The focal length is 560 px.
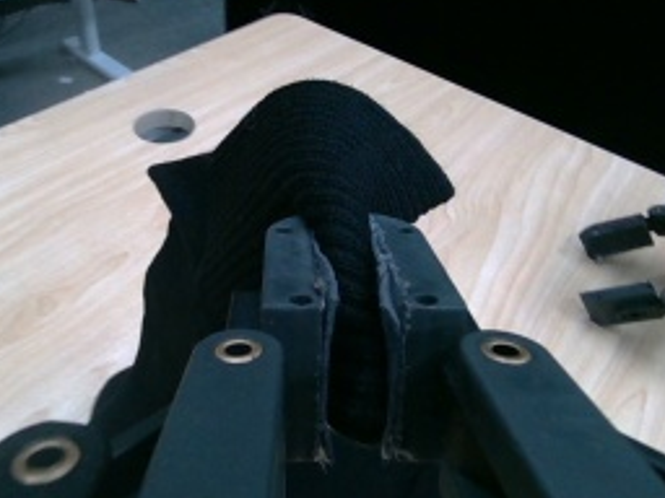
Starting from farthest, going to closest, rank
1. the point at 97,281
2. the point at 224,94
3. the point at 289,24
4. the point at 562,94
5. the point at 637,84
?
the point at 562,94 > the point at 637,84 > the point at 289,24 > the point at 224,94 > the point at 97,281

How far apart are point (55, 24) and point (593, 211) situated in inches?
75.24

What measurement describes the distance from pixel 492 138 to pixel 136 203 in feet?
0.999

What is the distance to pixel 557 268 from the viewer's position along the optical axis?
39.5cm

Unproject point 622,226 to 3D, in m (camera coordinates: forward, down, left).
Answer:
(0.383, -0.015, -0.187)

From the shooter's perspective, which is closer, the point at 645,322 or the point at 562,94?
the point at 645,322

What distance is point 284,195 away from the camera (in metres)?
0.100

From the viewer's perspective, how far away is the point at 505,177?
460mm

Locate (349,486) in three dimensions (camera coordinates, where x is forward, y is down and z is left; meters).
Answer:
(0.262, 0.109, -0.007)

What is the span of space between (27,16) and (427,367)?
2.190 m

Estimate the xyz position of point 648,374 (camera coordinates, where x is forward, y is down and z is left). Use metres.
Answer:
(0.344, 0.073, -0.181)

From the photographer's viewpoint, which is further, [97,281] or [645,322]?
[645,322]

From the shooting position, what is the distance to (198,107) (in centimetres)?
47.0

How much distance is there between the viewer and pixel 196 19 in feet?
6.453

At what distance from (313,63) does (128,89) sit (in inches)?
7.12

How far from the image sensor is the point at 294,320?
0.249 ft

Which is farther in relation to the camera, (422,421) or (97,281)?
(97,281)

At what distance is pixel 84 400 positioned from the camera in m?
0.277

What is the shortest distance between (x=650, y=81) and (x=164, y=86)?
748mm

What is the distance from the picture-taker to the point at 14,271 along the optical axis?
325mm

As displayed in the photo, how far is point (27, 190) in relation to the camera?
1.225ft

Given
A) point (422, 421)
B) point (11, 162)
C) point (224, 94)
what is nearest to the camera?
point (422, 421)

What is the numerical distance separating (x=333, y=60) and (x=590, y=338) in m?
0.351
